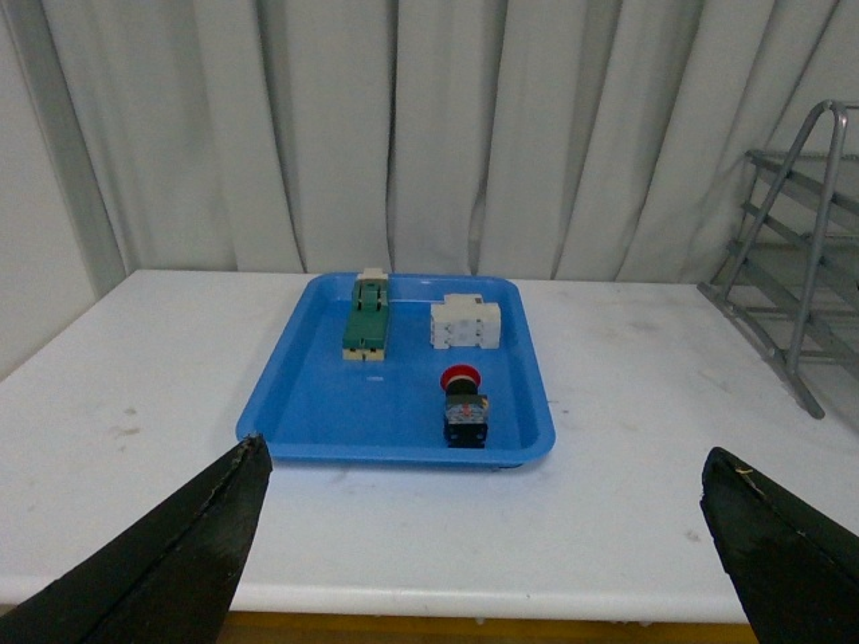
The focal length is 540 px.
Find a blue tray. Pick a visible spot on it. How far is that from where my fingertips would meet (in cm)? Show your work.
Where the fingertips would meet: pixel (476, 442), depth ~ 10.2 cm
Blue tray: pixel (324, 404), depth ~ 51.5 cm
Ahead = object depth - fingertip depth = 51.5 - 10.2 = 41.3 cm
Right of the fingertips ~ -11.0 cm
Down from the fingertips ~ 5.0 cm
Straight-line distance = sqrt(ahead**2 + right**2 + down**2) = sqrt(41.3**2 + (-11.0)**2 + 5.0**2) = 43.0 cm
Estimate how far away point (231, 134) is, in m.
0.644
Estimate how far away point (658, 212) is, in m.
0.679
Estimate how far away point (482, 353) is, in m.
0.591
